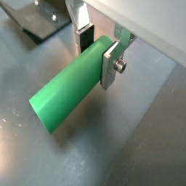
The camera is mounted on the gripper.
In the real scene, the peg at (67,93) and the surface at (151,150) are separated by 91 mm, point to point.
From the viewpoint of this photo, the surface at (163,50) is 61 mm away.
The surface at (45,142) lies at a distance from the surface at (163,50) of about 139 mm.
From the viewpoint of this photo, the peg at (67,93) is 117 mm away.
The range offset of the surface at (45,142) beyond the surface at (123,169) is 32 mm.
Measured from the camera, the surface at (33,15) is 259 mm away.
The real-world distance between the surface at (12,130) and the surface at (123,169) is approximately 141 mm.
